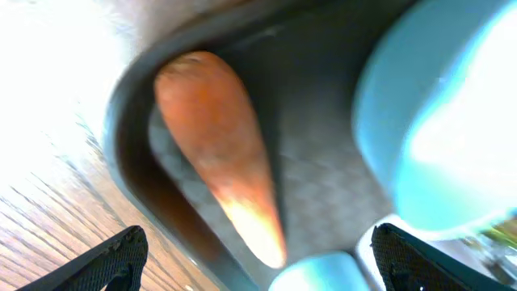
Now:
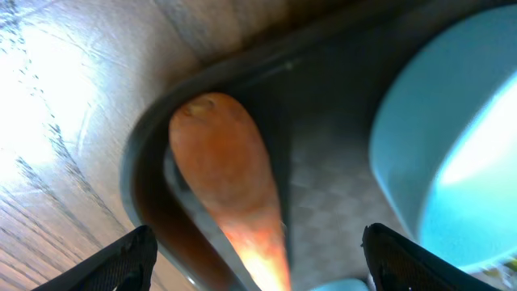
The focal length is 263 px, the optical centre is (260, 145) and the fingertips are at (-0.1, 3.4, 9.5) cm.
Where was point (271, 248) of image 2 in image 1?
[266, 205]
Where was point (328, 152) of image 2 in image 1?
[314, 122]
